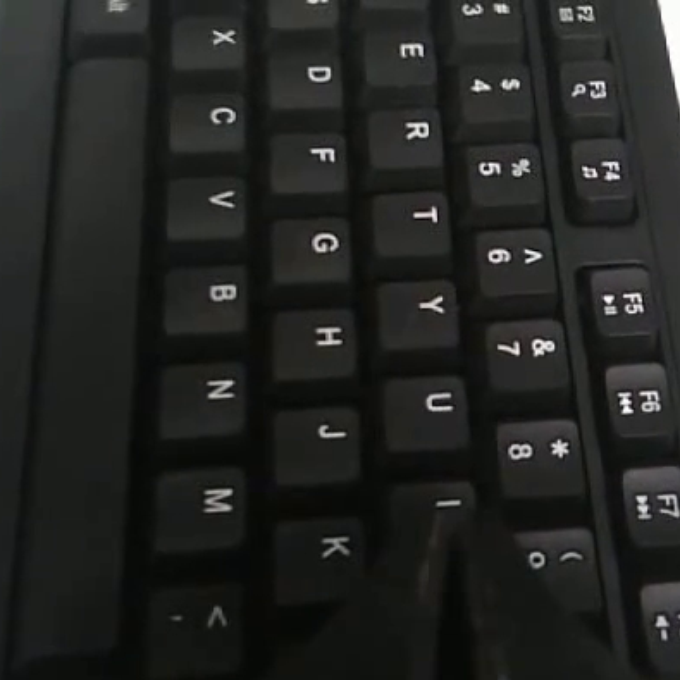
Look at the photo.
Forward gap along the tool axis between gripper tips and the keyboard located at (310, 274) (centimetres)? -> 5.2 centimetres
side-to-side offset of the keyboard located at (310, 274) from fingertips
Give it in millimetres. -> 25 millimetres left
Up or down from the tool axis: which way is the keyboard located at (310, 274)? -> up
